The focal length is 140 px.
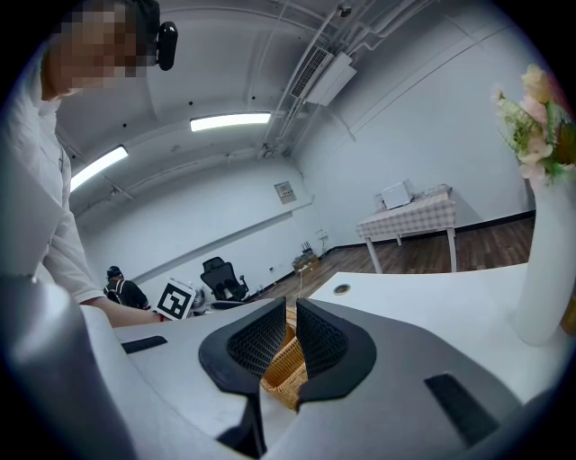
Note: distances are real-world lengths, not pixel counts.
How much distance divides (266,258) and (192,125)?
2714mm

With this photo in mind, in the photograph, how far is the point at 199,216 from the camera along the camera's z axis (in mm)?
2454

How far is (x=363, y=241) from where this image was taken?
8.973 feet

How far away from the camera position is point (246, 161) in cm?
301.8

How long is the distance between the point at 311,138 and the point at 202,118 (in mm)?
2338

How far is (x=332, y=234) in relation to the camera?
3.454 metres

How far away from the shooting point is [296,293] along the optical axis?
223.7 centimetres

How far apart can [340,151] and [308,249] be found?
7.475 feet

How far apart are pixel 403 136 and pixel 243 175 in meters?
3.145

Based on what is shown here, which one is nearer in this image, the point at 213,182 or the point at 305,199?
the point at 213,182

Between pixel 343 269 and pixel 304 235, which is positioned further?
pixel 304 235

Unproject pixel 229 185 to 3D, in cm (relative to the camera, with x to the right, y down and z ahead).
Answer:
(-135.3, -99.3, 278.1)

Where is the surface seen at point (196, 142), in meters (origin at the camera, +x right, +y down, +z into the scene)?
(-1.770, -1.668, 2.008)

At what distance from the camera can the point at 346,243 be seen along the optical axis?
3152mm

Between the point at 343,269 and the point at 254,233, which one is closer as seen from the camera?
the point at 343,269

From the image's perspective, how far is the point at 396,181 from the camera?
1760mm

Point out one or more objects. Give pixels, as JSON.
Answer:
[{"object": "basket", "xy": [283, 372]}]

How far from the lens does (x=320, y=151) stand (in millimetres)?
2763
